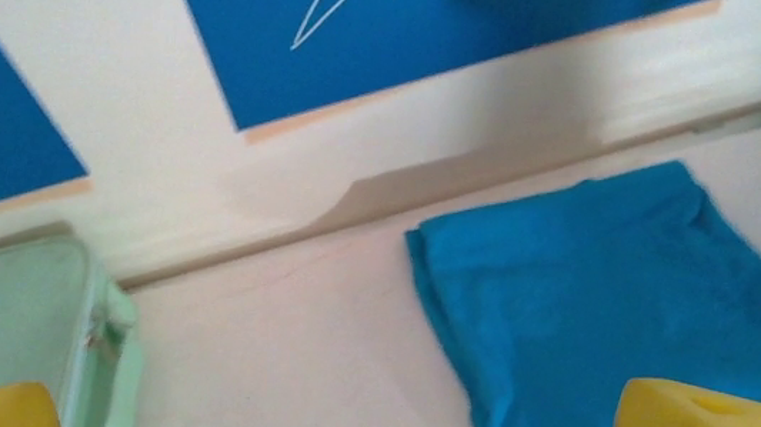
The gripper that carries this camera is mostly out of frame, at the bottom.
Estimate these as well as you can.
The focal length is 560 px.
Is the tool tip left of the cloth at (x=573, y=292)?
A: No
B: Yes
B: Yes

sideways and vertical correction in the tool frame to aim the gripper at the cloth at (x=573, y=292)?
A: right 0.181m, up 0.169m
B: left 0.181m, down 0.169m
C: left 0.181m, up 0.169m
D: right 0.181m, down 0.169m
D: right 0.181m, down 0.169m

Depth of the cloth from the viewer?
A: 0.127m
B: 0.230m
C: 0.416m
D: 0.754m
C: 0.416m

